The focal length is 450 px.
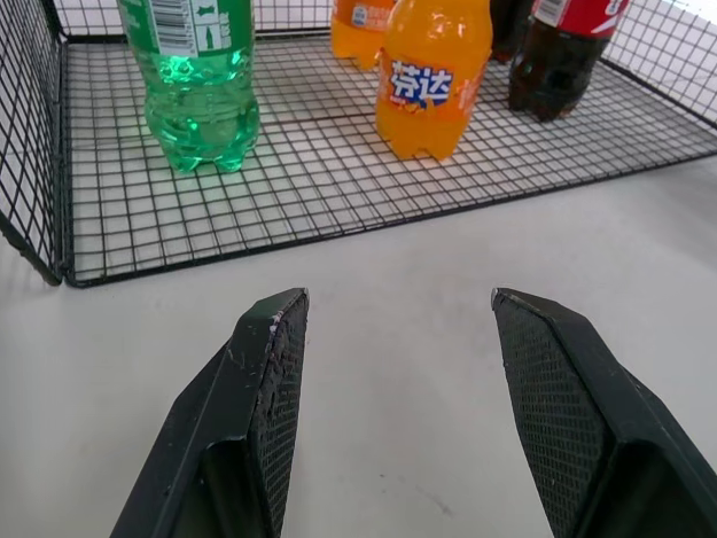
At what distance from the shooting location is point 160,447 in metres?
0.061

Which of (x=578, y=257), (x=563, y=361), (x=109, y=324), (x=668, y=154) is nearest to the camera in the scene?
(x=563, y=361)

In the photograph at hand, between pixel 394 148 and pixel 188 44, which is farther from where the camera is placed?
pixel 394 148

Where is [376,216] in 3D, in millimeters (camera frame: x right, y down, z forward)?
(10, -30, 262)

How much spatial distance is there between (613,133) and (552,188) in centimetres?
12.1

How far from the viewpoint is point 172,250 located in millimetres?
224

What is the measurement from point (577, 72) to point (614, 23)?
3.5cm

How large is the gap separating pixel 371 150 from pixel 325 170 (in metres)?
0.041

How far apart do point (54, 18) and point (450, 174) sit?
1.081ft

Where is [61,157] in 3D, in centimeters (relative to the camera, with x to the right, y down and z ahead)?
(-16.8, -6.3, 25.3)

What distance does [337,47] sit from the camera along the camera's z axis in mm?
363

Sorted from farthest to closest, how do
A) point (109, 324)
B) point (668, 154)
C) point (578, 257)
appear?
1. point (668, 154)
2. point (578, 257)
3. point (109, 324)

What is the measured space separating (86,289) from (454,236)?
18.9cm

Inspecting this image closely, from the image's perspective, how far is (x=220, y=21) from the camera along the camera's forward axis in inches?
8.24

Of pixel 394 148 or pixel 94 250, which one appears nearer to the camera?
pixel 94 250

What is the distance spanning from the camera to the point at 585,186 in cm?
31.3

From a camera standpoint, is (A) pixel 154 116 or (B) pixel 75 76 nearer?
(A) pixel 154 116

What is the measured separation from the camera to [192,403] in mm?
66

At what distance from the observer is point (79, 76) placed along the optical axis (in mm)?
319

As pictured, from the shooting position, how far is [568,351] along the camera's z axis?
70mm

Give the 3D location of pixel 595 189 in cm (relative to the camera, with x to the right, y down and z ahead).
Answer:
(16.4, -5.5, 31.2)

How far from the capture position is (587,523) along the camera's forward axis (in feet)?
0.214

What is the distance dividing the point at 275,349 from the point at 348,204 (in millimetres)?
199
